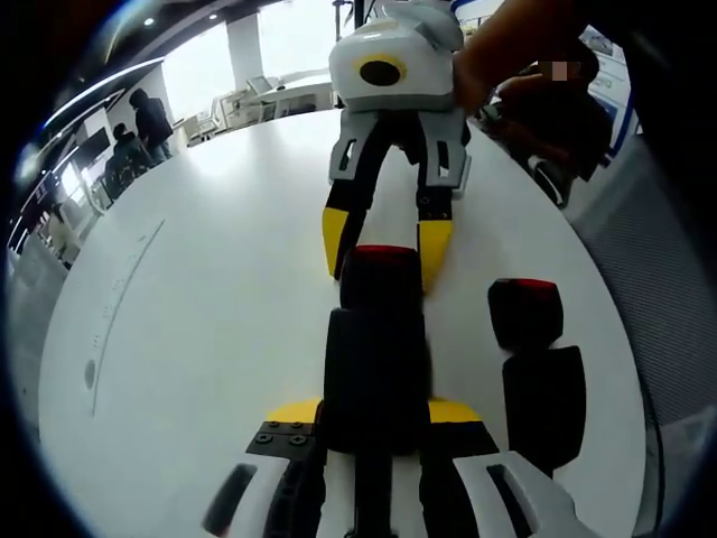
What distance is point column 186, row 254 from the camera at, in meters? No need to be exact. roughly 0.20 m
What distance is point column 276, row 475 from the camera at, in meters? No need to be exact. roughly 0.05 m
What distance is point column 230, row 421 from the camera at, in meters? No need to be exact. roughly 0.11 m
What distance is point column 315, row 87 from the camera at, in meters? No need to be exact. roughly 1.22 m
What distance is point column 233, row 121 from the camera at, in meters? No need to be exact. roughly 2.74 m
